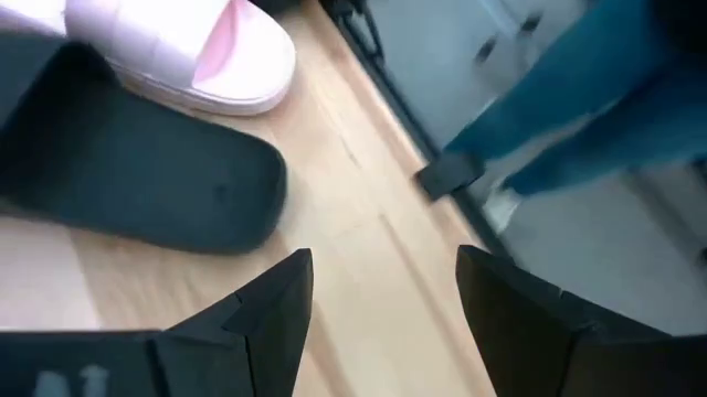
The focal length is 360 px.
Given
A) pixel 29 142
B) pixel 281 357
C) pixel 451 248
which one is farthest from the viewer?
pixel 451 248

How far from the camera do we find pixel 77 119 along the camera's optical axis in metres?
0.202

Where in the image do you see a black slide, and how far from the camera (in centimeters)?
(134, 182), 20.3 centimeters

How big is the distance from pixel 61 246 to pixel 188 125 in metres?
0.097

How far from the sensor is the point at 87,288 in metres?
0.190

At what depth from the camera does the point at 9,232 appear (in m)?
0.193

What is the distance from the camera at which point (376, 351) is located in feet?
0.699

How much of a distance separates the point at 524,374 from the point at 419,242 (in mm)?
177

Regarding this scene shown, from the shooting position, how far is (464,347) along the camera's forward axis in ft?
0.744

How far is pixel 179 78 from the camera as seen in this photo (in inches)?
8.53

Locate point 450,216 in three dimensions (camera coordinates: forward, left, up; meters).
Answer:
(0.263, -0.069, -0.011)

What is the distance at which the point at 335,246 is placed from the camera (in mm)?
234

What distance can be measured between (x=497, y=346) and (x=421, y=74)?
0.904 feet

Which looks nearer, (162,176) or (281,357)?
(281,357)

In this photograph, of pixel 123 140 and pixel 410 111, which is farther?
pixel 410 111

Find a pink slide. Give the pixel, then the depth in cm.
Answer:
(189, 50), 21.0 cm

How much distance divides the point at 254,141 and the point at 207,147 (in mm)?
29

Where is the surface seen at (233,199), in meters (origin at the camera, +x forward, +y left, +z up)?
(0.215, 0.074, 0.002)

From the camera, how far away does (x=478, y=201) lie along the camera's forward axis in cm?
27.4

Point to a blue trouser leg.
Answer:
(574, 110)
